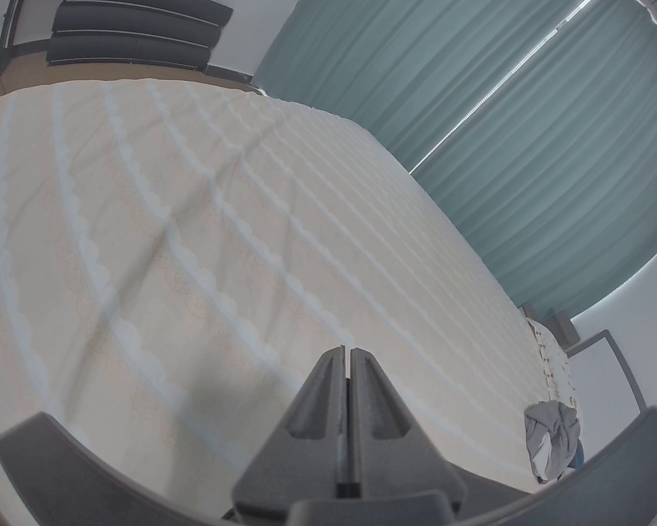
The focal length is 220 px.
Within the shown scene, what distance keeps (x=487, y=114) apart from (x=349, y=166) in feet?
3.795

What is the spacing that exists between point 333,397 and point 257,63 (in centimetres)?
245.9

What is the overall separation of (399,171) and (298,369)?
96.1cm

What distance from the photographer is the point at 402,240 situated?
0.486 meters

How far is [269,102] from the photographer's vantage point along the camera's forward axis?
1.539 ft

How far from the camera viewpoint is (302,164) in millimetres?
398

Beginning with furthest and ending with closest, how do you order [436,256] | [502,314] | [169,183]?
[502,314]
[436,256]
[169,183]

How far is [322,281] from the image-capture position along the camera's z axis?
27.1cm

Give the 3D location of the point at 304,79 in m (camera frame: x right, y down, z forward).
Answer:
(-0.216, -1.449, 1.410)

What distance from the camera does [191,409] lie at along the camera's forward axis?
0.415ft

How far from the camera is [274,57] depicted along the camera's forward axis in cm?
142.6

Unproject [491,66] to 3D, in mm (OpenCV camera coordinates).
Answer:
(957, -1152, 781)

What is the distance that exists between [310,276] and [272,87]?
6.922ft

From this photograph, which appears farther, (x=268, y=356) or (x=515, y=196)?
(x=515, y=196)

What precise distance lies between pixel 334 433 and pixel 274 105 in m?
0.632

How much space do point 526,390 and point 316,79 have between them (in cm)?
216.1

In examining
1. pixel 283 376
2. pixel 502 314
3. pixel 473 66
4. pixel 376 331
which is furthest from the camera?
pixel 473 66

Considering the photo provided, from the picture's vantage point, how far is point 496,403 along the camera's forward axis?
353 mm

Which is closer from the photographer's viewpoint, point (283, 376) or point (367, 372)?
point (367, 372)

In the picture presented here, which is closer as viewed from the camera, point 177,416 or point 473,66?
point 177,416

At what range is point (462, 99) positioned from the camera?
0.973 m

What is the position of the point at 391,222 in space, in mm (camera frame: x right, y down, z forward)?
(151, -97, 507)

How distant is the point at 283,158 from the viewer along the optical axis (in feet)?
1.212
